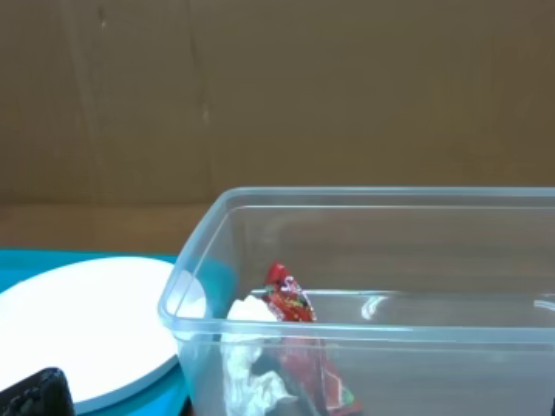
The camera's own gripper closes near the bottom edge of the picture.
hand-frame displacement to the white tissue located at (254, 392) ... 33 millimeters left, 143 millimeters down and 148 millimeters forward
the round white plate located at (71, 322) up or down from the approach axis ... Down
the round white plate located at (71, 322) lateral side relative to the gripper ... Left
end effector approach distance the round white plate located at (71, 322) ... 263 millimeters
